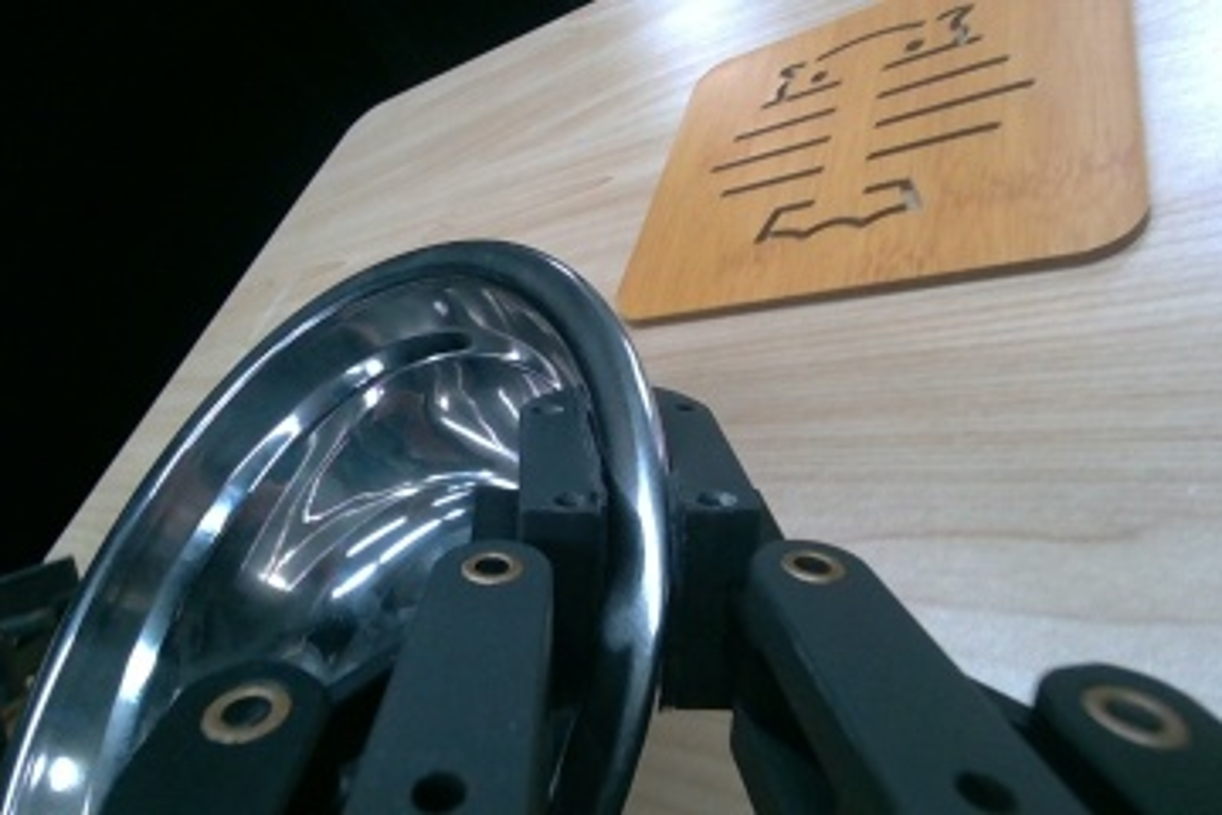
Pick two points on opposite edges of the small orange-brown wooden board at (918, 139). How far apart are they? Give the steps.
Real size ≈ 14.0 cm
Edge pixels: (663, 174), (1137, 110)
Size in pixels = √((1137 − 663)² + (174 − 110)²) = 478 px
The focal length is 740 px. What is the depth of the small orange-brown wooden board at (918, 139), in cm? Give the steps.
Depth = focal length × real size ÷ size in pixels = 740 × 14.0 ÷ 478 = 21.7 cm
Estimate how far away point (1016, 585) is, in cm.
13.5
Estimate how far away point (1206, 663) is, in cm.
11.4
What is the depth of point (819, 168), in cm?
23.0
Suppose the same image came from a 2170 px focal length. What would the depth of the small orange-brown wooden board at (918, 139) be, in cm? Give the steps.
Depth = focal length × real size ÷ size in pixels = 2170 × 14.0 ÷ 478 = 63.6 cm
